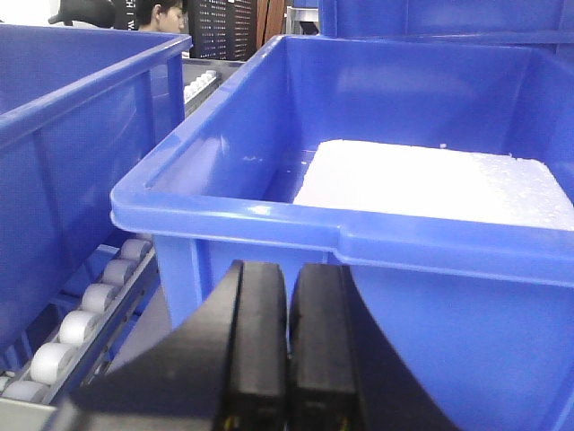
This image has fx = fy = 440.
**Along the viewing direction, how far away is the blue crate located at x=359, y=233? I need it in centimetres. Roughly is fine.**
About 19 centimetres from the camera.

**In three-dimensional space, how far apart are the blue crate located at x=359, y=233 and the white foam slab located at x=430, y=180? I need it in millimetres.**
280 millimetres

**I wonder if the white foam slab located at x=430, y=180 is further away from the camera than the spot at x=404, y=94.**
No

